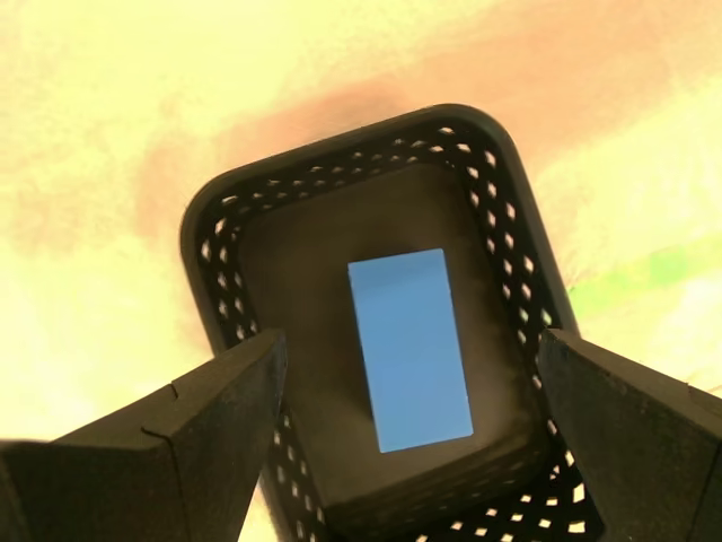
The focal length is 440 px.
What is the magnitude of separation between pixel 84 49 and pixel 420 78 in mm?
169

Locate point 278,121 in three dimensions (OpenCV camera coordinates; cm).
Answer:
(-4.7, -7.9, 22.4)

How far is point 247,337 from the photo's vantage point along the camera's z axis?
0.650 ft

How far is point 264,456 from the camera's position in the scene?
9.2cm

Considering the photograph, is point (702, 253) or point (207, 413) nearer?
point (207, 413)

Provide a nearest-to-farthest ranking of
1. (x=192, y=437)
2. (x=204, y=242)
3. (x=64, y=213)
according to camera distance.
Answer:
1. (x=192, y=437)
2. (x=204, y=242)
3. (x=64, y=213)

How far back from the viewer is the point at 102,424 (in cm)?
6.1

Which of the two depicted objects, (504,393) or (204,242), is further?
(504,393)

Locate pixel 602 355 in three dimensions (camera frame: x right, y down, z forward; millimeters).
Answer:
(46, 16, 87)

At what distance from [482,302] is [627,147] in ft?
0.379

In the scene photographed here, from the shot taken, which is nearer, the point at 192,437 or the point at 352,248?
the point at 192,437

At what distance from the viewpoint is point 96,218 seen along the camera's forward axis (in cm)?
21.8

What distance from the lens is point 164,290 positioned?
0.220 meters

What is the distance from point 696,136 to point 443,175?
0.466 ft

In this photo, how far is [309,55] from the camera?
0.225m

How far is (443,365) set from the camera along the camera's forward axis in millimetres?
183

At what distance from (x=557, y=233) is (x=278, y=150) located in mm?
152

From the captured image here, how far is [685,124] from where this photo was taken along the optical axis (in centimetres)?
23.7

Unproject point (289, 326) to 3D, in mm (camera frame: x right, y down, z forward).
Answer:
(-41, 26, 223)

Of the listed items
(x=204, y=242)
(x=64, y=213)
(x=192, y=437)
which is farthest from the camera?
(x=64, y=213)

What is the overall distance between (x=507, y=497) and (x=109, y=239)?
23.7cm

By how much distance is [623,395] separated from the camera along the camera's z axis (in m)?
0.075

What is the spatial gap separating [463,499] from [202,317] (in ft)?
0.523
